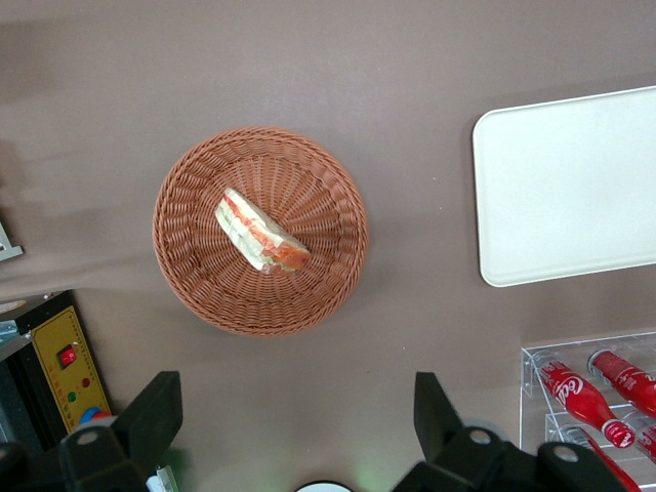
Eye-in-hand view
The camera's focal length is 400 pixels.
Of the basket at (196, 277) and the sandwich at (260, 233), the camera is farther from the basket.
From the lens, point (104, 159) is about 22.3 inches away.
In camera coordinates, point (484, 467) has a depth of 3.6 inches.
